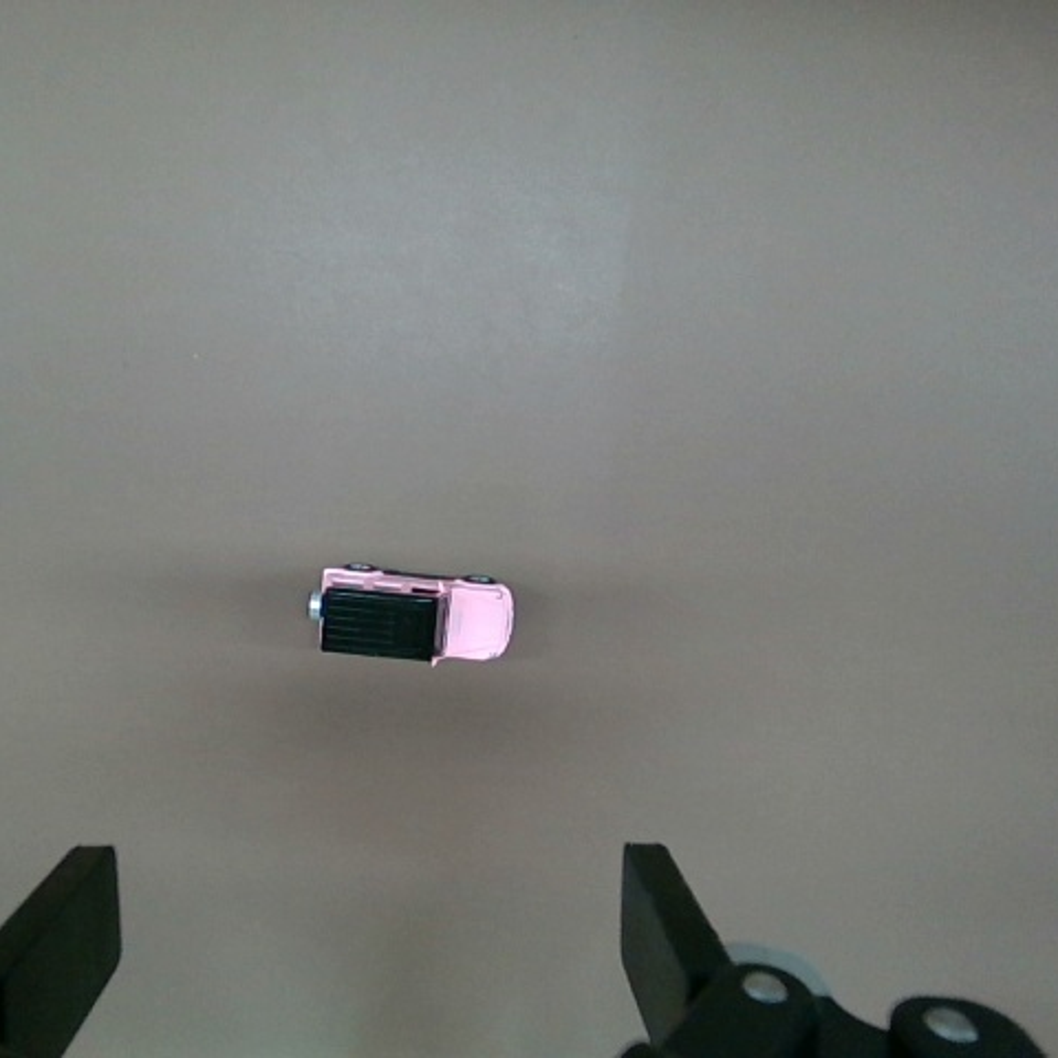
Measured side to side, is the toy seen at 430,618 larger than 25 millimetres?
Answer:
Yes
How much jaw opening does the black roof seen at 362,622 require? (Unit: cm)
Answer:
From the image, the width of the black roof seen at 362,622 is estimated at 3.9 centimetres.
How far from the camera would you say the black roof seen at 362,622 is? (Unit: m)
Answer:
From the viewpoint of this photo, the black roof seen at 362,622 is 0.528 metres away.
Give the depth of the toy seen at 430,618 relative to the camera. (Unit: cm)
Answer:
In camera coordinates, the toy seen at 430,618 has a depth of 52.7 centimetres.
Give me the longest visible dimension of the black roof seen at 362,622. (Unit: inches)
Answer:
Based on the photo, the length of the black roof seen at 362,622 is estimated at 2.8 inches.
